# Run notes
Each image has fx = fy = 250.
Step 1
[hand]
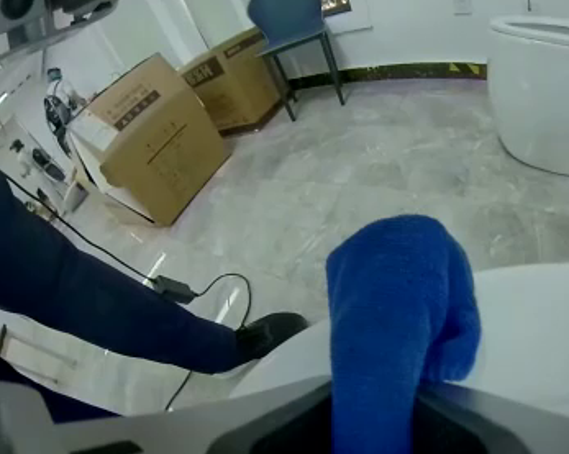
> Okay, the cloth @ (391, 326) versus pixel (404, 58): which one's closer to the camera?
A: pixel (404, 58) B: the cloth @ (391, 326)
B
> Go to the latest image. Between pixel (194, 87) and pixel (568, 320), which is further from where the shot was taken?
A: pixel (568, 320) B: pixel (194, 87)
B
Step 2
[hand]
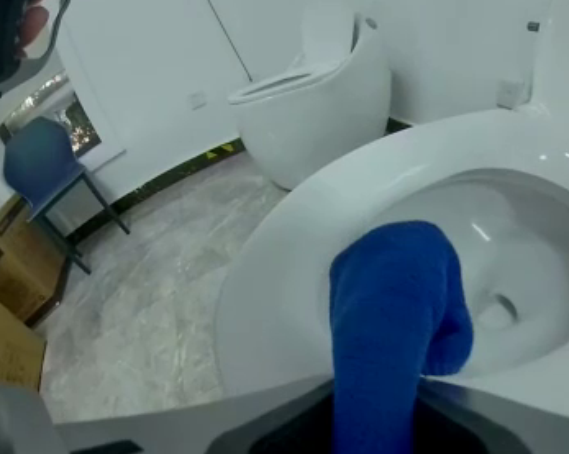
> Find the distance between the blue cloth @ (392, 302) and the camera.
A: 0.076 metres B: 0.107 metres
A
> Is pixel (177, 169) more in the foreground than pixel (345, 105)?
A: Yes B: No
B
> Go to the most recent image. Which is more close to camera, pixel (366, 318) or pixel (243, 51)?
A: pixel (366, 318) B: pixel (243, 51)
A
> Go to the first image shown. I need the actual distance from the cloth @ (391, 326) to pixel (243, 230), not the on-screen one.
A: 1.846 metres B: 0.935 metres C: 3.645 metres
B
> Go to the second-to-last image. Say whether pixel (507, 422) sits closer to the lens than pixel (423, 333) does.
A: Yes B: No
A
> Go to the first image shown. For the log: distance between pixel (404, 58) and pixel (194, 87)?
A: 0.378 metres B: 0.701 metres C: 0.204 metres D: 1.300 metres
D
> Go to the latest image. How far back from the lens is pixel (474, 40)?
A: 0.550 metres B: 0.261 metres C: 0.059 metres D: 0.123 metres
A
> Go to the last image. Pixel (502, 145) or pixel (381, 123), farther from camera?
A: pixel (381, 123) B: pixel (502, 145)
A
